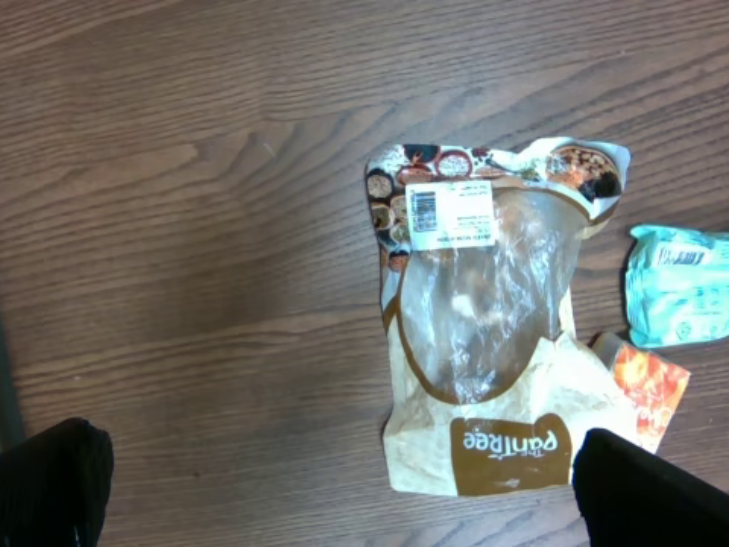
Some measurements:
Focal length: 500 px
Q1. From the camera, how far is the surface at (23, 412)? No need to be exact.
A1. 32 centimetres

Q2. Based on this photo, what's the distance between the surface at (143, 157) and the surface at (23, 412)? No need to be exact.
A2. 19 centimetres

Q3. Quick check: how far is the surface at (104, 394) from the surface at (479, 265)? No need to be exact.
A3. 26 centimetres

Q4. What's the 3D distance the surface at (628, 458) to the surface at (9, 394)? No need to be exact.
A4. 37 centimetres

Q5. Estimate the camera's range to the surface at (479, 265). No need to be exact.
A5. 29 centimetres

